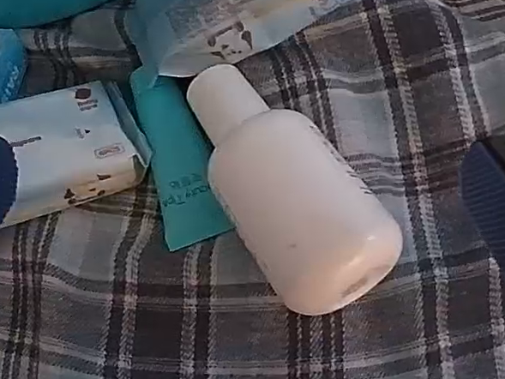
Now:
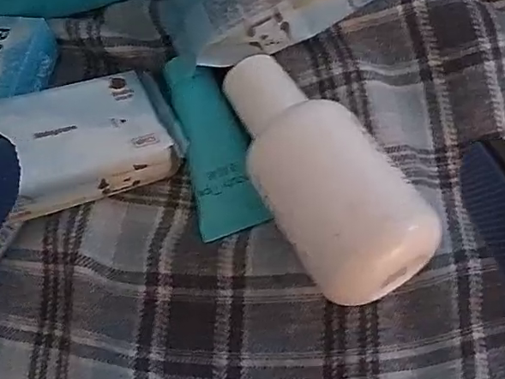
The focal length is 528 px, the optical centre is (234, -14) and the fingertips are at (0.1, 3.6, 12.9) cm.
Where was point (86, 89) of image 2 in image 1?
[52, 100]
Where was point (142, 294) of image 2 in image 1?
[109, 302]
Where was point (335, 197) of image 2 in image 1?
[295, 207]
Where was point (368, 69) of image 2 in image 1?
[331, 77]
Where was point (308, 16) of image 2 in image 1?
[268, 25]
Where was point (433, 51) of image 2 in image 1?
[398, 58]
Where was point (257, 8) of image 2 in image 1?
[218, 17]
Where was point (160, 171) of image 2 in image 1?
[125, 181]
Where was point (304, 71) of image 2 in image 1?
[267, 80]
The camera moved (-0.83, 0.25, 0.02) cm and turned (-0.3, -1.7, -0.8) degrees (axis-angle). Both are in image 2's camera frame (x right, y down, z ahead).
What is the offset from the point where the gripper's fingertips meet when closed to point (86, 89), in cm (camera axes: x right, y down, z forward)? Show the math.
Same point in image 1: (52, 100)
Lens distortion: too large to triangulate
Depth ≈ 19.0 cm
Right of the camera ≈ -5.6 cm
Down from the camera ≈ 3.9 cm
From the fingertips = (right, down, depth) − fingertips = (-5.6, 3.9, 19.0) − (0.1, 3.6, 12.9) = (-5.7, 0.3, 6.1) cm
Between the fingers? no
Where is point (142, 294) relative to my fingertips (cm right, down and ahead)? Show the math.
Same point in image 1: (109, 302)
Lens distortion: too large to triangulate
Depth ≈ 15.4 cm
Right of the camera ≈ -3.1 cm
Down from the camera ≈ 10.4 cm
From the fingertips = (right, down, depth) − fingertips = (-3.1, 10.4, 15.4) − (0.1, 3.6, 12.9) = (-3.2, 6.8, 2.5) cm
Between the fingers? no
